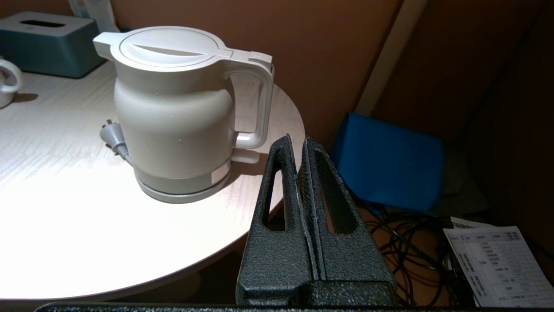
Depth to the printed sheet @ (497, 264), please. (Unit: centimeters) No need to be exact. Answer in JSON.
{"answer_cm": 54}
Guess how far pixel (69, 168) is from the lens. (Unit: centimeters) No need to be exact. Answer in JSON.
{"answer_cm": 39}
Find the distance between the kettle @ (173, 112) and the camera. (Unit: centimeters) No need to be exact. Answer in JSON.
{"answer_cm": 26}
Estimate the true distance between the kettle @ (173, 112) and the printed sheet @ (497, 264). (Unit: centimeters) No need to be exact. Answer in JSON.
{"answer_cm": 65}
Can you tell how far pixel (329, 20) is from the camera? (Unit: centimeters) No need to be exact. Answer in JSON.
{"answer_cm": 66}
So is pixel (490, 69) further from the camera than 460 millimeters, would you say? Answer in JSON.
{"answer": true}
